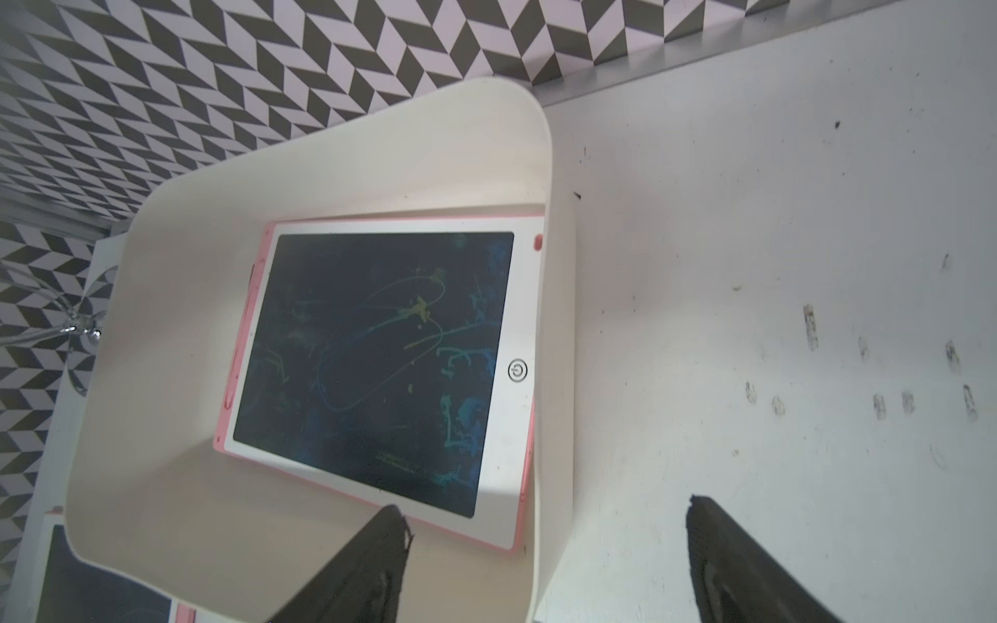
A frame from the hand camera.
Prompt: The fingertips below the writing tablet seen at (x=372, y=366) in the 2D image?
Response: Yes.

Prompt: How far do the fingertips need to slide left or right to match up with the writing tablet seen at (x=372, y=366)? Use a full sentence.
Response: Lining my fingers up with the writing tablet seen at (x=372, y=366) takes a sideways move of 10.3 centimeters to the left.

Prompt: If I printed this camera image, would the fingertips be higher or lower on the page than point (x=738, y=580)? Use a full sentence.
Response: In the camera image, the fingertips appear higher than point (x=738, y=580).

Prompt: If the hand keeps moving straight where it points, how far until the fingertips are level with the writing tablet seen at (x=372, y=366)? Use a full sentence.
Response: To be level with the writing tablet seen at (x=372, y=366), the gripper must still advance 14.4 centimeters.

